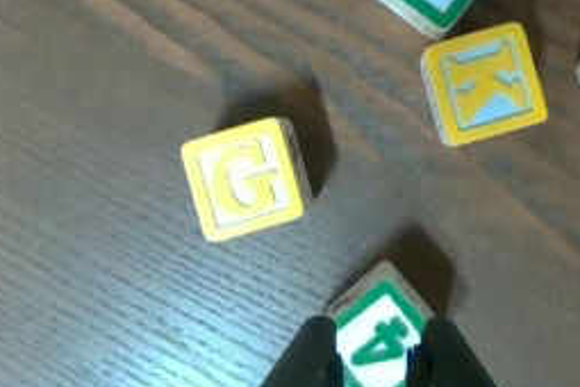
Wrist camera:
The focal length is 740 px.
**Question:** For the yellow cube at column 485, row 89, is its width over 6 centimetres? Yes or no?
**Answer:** no

